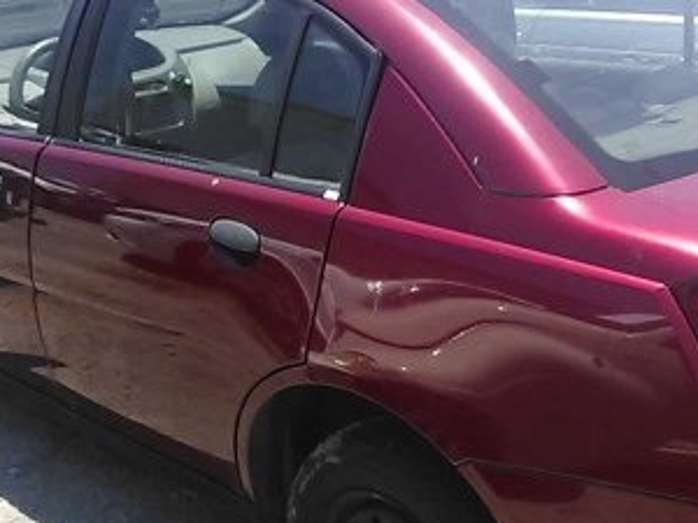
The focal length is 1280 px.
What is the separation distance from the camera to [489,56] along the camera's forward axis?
261cm

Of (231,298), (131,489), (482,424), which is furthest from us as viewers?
(131,489)

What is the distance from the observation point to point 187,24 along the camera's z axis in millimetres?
3341

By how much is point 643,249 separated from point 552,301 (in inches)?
7.3

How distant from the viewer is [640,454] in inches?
84.2

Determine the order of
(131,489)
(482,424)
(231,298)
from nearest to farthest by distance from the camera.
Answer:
1. (482,424)
2. (231,298)
3. (131,489)

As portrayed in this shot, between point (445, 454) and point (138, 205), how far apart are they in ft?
3.54

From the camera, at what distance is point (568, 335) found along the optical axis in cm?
221

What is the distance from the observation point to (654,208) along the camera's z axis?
226 centimetres

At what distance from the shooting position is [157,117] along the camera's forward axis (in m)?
3.24

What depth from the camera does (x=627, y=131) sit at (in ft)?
8.39

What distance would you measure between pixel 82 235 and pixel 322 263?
2.95 feet

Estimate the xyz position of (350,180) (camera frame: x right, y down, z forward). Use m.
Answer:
(0.00, -0.17, 2.65)

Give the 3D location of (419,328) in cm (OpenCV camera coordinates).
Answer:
(14, 13, 245)

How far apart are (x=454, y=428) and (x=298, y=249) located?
21.5 inches

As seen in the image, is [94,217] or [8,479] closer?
[94,217]

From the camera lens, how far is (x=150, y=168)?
3.12 m

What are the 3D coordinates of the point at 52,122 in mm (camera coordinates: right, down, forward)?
(-780, -366, 3483)

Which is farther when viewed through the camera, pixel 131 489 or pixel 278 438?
pixel 131 489

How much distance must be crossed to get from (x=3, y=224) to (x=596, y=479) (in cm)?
201

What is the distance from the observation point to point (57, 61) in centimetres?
354

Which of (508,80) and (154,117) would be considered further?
(154,117)

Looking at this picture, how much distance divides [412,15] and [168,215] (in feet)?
2.49
